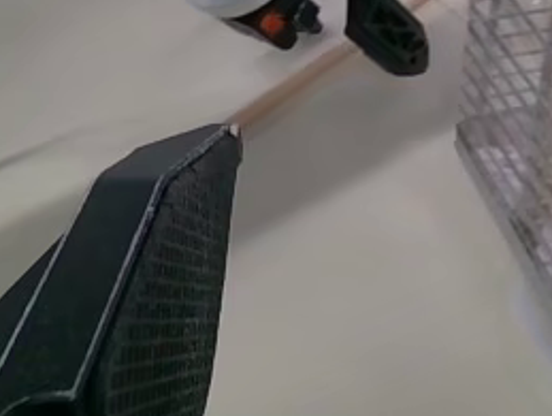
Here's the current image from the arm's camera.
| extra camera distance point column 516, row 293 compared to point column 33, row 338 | 0.253 m |
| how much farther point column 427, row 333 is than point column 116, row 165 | 0.225 m |
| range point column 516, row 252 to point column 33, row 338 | 0.289 m |
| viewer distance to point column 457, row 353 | 0.302 m |
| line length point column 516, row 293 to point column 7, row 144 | 0.232 m |
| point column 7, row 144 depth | 0.390 m |
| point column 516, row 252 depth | 0.331 m |
